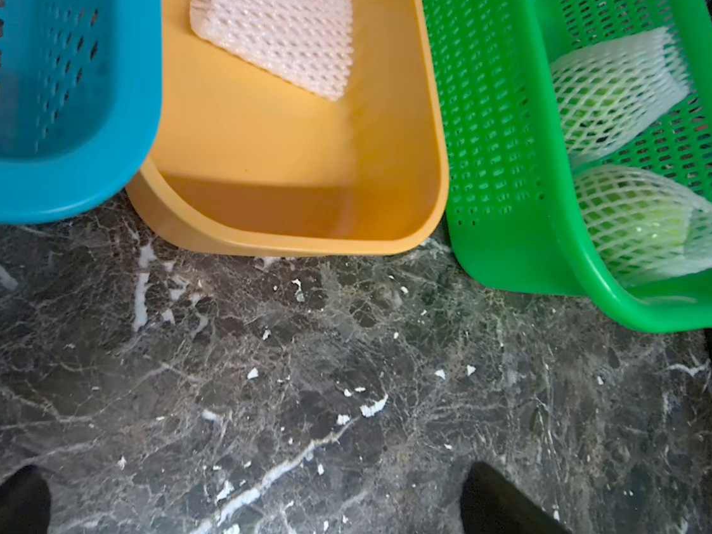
Please tell me whether the spot at (x=286, y=219) or the spot at (x=71, y=53) is farther from the camera.
=> spot at (x=286, y=219)
What's the depth of the spot at (x=111, y=234) in this frame in centimeters? Number only.
=> 18.0
Which one's further back, the spot at (x=529, y=351) or the spot at (x=212, y=136)?
=> spot at (x=529, y=351)
So how far away from us is the spot at (x=302, y=245) in this picture in centimeters? Number only.
=> 16.8
Tell me the distance from the viewpoint to the spot at (x=550, y=441). (Unit: centimeters) Number only.
=> 35.1
